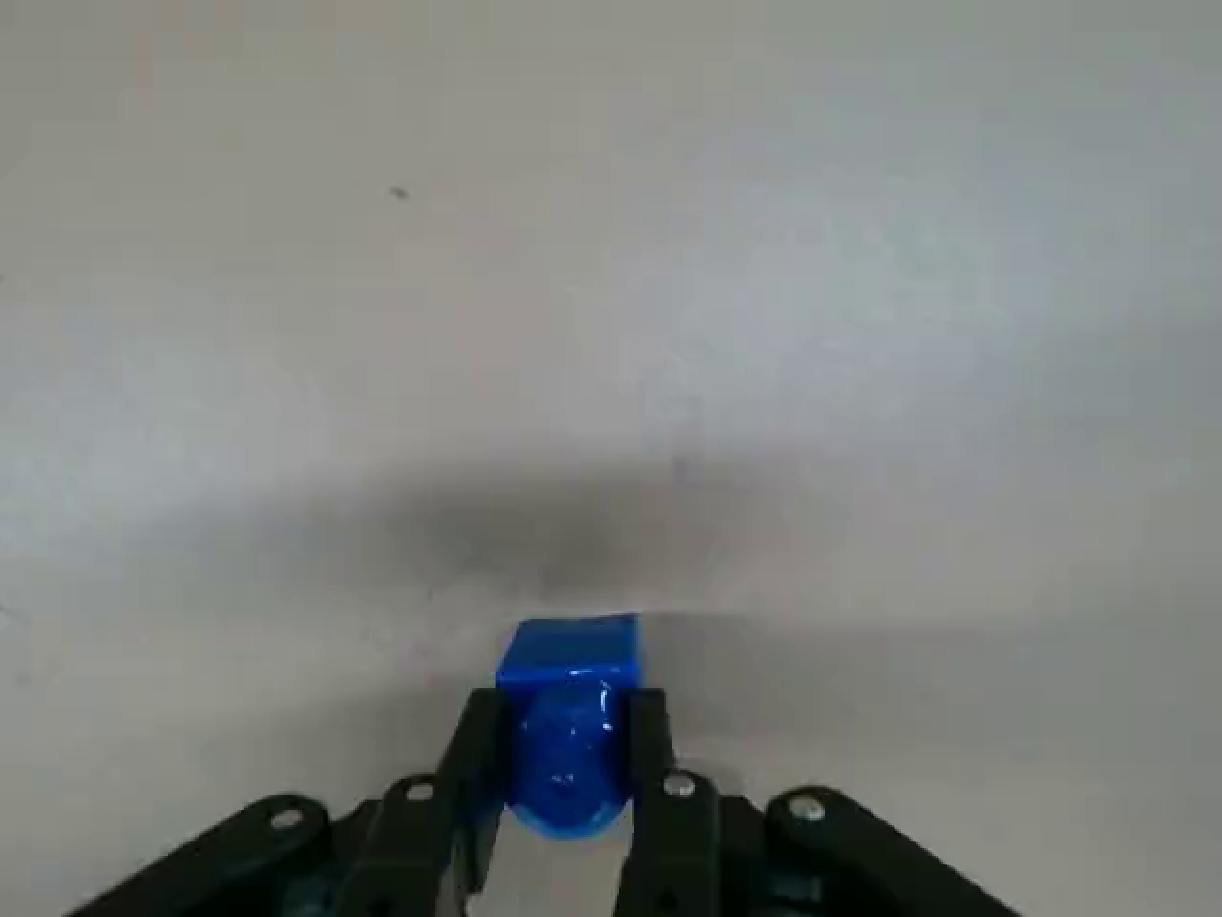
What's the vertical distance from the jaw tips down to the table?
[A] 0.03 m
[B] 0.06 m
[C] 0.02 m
[A] 0.03 m

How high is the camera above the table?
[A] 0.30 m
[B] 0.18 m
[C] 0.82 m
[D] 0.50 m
[B] 0.18 m

